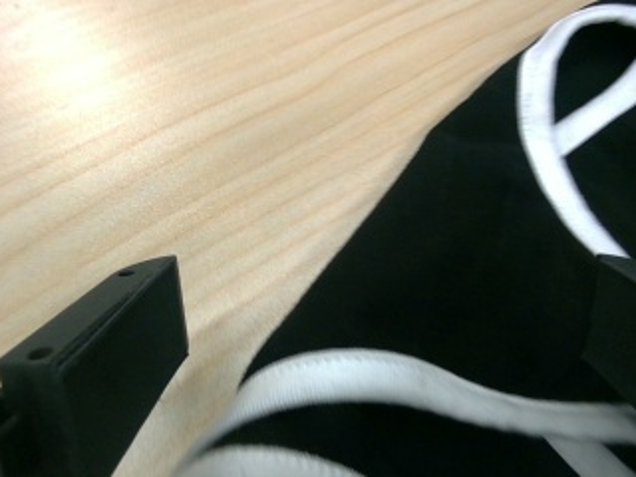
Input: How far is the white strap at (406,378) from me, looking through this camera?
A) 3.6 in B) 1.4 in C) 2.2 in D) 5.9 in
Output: A)
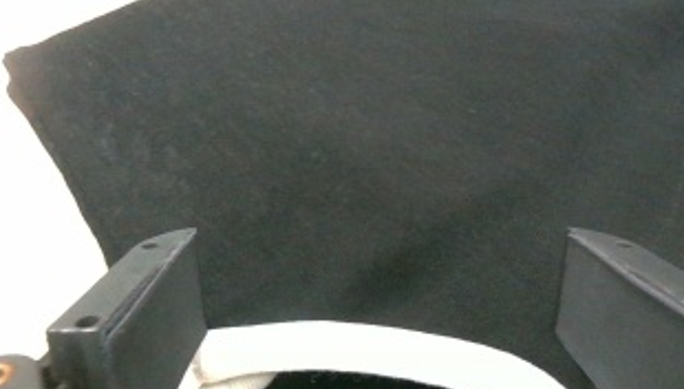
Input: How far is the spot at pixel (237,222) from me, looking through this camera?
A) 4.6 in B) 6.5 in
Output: B)
